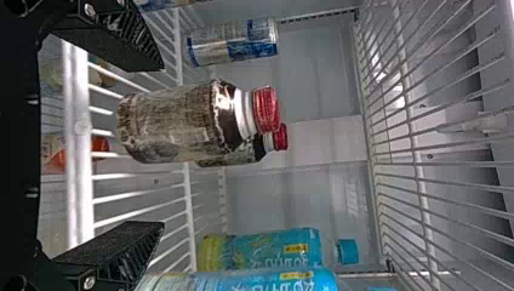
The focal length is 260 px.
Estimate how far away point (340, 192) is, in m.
0.49
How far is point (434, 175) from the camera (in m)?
0.47
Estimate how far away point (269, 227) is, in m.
0.51
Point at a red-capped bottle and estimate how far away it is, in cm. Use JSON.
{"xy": [186, 124], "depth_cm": 19.6}
